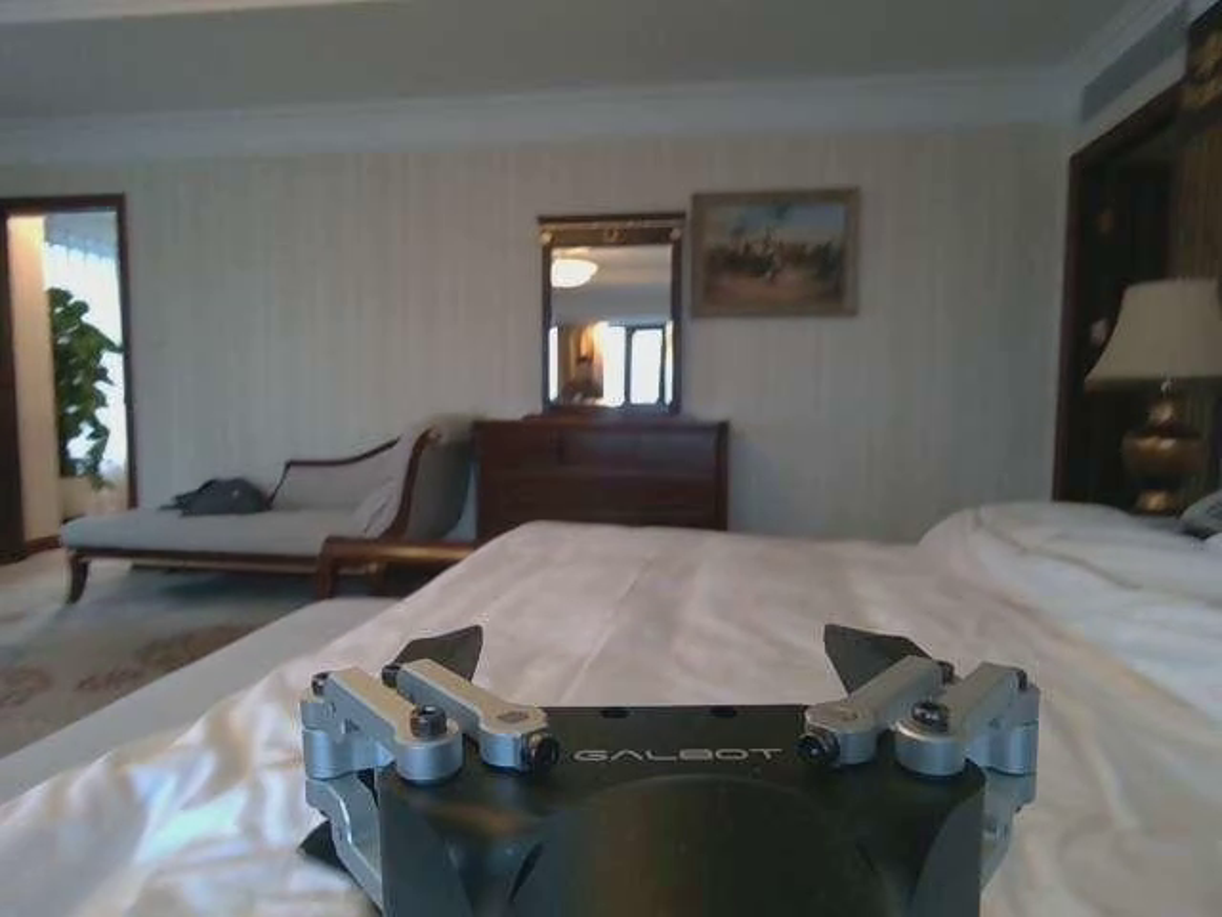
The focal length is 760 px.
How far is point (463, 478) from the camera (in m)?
3.430
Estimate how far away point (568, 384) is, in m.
3.649
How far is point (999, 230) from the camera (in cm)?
336.0
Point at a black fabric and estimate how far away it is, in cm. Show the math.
Pixel: (222, 495)
Endpoints: (170, 500), (263, 494)
Size in pixels = sqrt((263 - 170)**2 + (500 - 494)**2) = 93 px
Actual size ~ 45.1 cm
Depth = focal length * actual size / size in pixels = 760 * 45.1 / 93 = 368.6 cm
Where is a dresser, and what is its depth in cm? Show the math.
Pixel: (569, 469)
Endpoints: (477, 479), (727, 467)
Size in pixels = sqrt((727 - 477)**2 + (479 - 467)**2) = 250 px
Actual size ~ 109.0 cm
Depth = focal length * actual size / size in pixels = 760 * 109.0 / 250 = 331.4 cm
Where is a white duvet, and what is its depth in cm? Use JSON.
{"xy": [184, 822], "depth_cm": 54.7}
